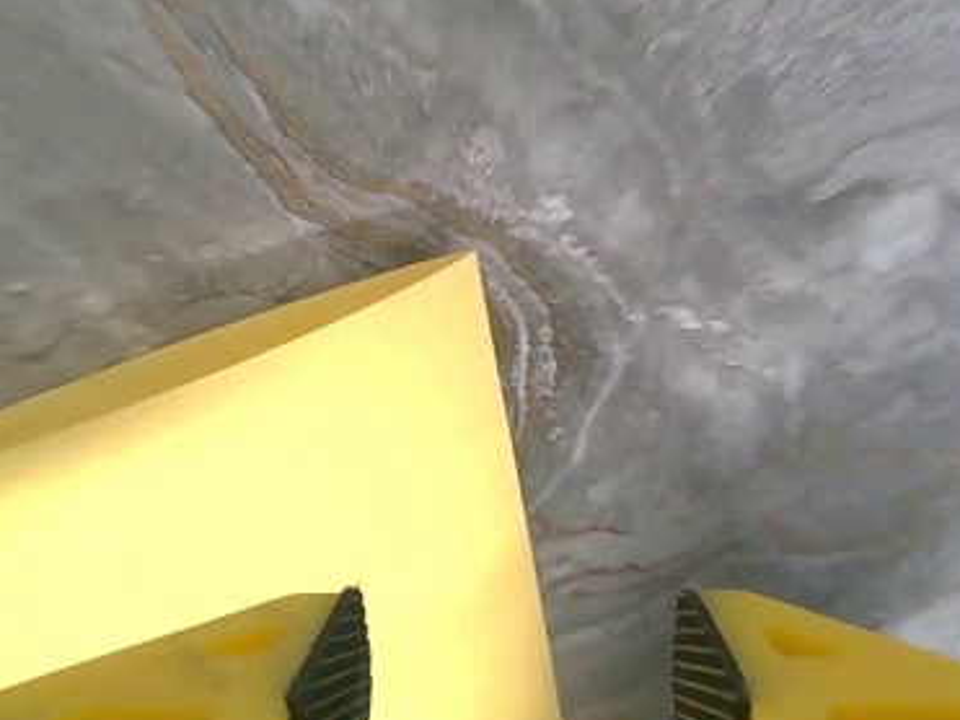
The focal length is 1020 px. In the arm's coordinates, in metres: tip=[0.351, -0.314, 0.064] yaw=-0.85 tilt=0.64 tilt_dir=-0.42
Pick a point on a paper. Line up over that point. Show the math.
Paper: pixel (187, 524)
Spot straight below the gripper: (317, 477)
Offset right in the picture ≈ -0.017 m
Offset up in the picture ≈ -0.003 m
Picture right, in the arm's axes = (cos(yaw), sin(yaw)) = (cos(-0.85), sin(-0.85)) = (0.660, -0.751)
Picture up, in the arm's axes = (-sin(yaw), cos(yaw)) = (0.751, 0.660)
Move = offset right · picture right + offset up · picture up = -0.017 · (0.660, -0.751) + (-0.003) · (0.751, 0.660) = (-0.013, 0.011) m
New position = tip + move = (0.351, -0.314) + (-0.013, 0.011) = (0.338, -0.303) m
Length of the move = √((-0.013)² + 0.011²) = 0.017 m
Lined up before the move (within 0.02 m)? 0.017 < 0.02, so yes
